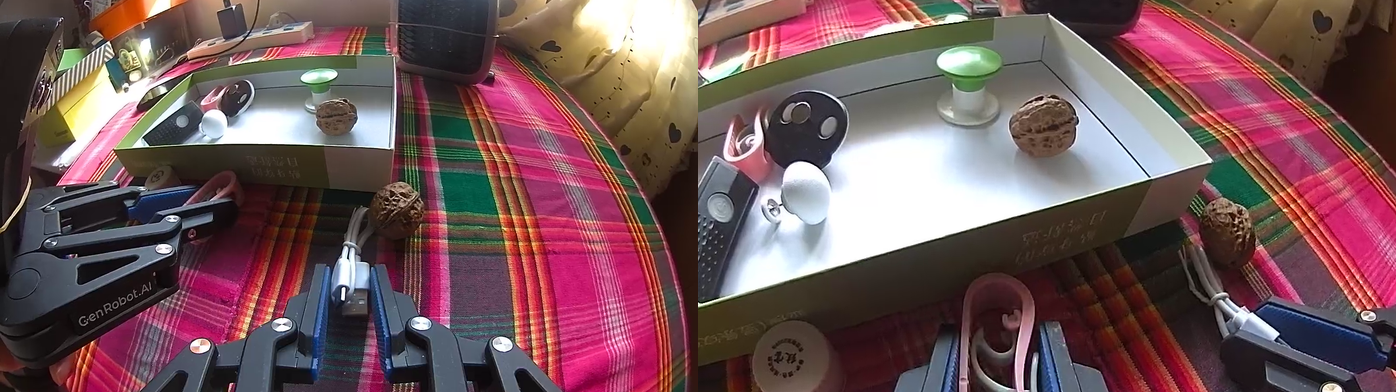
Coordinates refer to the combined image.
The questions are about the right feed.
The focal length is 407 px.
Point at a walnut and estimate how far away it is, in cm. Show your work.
Position in the image: (1042, 125)
Opposite edges: (1012, 139), (1076, 114)
Apparent span = sqrt((1076 - 1012)**2 + (139 - 114)**2) = 69 px
Actual span ~ 3.1 cm
Distance from the camera = focal length * actual span / apparent span = 407 * 3.1 / 69 = 18.3 cm
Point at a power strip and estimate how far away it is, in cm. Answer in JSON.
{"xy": [707, 30], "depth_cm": 27.3}
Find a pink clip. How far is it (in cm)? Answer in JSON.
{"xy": [998, 349], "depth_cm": 11.8}
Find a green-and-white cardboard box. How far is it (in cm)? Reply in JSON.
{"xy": [880, 258], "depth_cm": 10.8}
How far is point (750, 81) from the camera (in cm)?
17.8
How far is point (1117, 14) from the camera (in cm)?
26.6
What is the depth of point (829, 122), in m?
0.171
